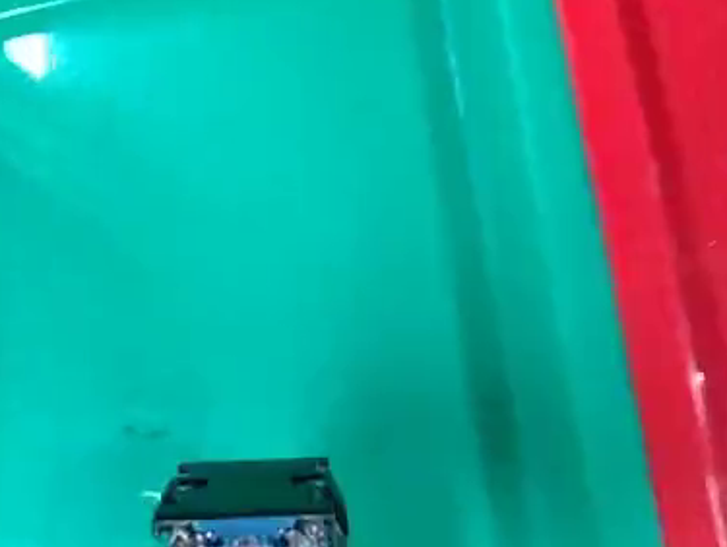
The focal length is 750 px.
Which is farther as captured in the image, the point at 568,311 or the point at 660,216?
the point at 660,216

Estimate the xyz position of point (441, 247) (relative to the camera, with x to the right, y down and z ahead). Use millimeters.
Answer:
(22, -7, 220)

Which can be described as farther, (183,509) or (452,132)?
(452,132)

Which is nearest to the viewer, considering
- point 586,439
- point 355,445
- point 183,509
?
point 183,509

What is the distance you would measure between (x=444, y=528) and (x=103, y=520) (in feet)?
0.33

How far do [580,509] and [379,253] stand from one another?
0.09 metres

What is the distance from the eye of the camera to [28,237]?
0.767 ft

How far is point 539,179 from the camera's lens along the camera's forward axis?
195 millimetres

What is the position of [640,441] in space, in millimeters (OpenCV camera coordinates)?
(64, 39, 177)

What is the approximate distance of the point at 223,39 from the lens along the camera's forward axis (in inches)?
9.52

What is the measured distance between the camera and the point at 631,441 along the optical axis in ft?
0.58

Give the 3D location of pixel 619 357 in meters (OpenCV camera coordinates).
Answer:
(0.060, 0.020, 0.181)

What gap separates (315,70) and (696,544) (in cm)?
16.7

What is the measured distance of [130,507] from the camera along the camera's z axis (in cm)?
21.2

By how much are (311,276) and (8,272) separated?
9.8cm

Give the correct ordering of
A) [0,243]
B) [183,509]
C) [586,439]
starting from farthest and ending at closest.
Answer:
[0,243] > [586,439] > [183,509]

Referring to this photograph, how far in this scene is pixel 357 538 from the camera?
0.20 metres

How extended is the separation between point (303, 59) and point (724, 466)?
0.548ft

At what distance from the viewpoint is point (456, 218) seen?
22.1 cm

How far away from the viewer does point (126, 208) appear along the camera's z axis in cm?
23.3

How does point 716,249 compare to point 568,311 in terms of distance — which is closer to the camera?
point 568,311

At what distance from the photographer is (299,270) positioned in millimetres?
223

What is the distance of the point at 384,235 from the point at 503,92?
5.1 cm
